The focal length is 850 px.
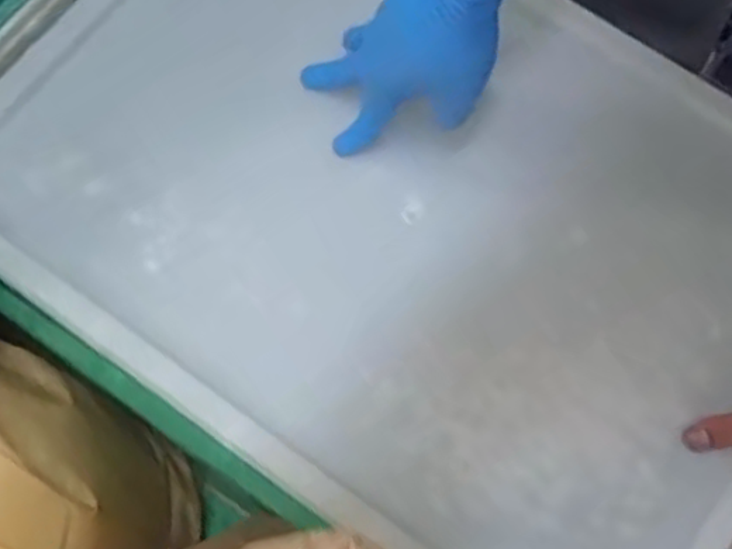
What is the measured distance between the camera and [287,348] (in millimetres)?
610

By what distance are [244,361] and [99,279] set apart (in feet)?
0.40

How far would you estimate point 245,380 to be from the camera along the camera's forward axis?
59.8 cm

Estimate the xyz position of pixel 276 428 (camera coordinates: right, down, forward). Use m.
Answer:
(-0.062, 0.108, 0.584)

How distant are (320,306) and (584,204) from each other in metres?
0.21

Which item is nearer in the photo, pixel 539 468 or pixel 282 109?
pixel 539 468

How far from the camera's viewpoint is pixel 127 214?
0.64 m

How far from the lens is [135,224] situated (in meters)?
0.64

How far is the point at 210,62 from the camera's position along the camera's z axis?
69.6 cm

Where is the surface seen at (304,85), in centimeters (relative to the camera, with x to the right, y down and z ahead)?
(-4.7, -14.5, 68.1)

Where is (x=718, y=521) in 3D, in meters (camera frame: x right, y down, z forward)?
(0.233, 0.163, 0.541)

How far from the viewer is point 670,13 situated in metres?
0.74

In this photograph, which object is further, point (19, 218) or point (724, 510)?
point (19, 218)

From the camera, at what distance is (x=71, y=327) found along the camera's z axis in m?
0.61

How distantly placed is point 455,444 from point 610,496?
0.11 metres

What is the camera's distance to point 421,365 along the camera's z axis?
23.90 inches

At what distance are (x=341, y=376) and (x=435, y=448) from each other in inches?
3.37

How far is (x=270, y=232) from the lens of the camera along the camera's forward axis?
64.0 centimetres

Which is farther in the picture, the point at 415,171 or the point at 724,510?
the point at 415,171

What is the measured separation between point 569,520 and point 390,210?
0.850 feet

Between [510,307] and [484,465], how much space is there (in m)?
0.12
